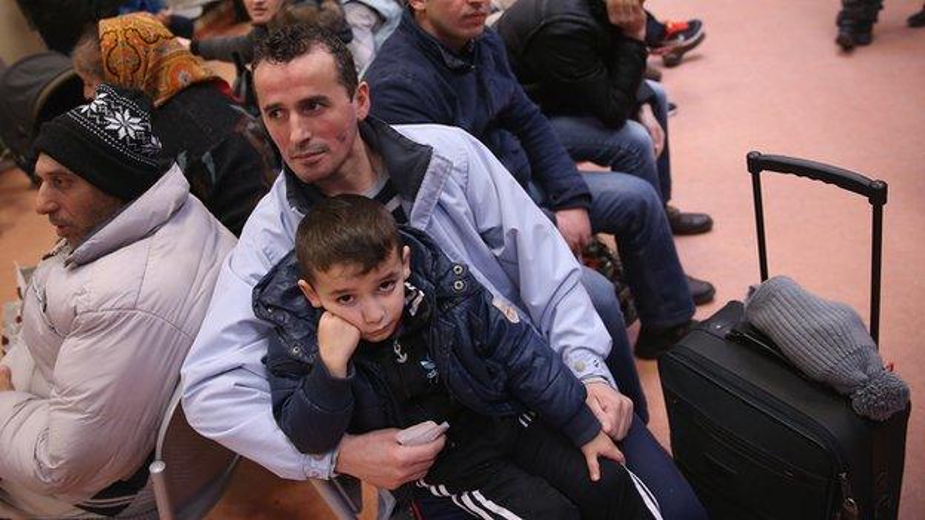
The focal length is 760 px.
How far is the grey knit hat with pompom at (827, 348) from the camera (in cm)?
130.7
